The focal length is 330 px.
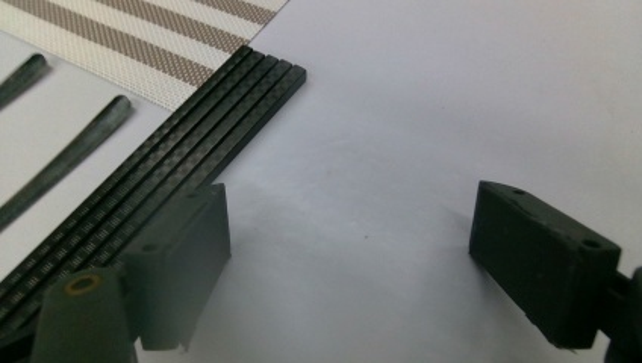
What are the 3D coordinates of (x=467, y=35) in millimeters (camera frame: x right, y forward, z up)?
(67, 150, 66)

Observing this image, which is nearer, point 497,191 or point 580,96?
point 497,191

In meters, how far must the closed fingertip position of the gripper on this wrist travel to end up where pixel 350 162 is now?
0.01

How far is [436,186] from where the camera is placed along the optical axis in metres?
0.11

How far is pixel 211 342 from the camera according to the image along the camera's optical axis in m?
0.09

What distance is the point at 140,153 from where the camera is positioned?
0.381ft

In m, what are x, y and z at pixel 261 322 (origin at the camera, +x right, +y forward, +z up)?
(-0.017, 0.094, -0.041)

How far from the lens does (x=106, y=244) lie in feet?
0.34

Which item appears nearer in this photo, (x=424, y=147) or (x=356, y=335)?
(x=356, y=335)

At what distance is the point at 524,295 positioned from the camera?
0.07 meters

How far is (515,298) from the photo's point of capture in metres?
0.07

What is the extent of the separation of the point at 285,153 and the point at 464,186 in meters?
0.06

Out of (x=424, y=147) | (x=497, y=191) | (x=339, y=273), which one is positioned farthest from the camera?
(x=424, y=147)

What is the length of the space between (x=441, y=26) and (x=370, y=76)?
0.156ft

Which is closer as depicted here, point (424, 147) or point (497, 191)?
point (497, 191)

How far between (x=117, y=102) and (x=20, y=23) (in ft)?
0.28

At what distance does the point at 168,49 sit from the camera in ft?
0.48

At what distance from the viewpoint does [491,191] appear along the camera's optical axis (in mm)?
81

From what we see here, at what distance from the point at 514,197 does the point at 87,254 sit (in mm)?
121

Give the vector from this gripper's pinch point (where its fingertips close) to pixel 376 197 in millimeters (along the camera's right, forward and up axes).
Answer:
(10, -1, 1)

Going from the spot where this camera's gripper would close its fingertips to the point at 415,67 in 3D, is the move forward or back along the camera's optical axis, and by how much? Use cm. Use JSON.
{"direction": "forward", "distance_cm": 2.8}

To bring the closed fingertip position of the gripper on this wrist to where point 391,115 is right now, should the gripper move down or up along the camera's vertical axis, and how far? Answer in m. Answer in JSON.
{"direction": "up", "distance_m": 0.032}

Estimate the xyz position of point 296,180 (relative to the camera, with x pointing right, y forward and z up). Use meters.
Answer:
(-0.008, 0.115, 0.000)

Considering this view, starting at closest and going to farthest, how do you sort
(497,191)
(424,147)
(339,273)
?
(497,191), (339,273), (424,147)

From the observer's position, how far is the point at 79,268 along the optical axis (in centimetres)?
9.8

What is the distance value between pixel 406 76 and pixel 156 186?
106mm

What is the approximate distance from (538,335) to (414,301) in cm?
3.5
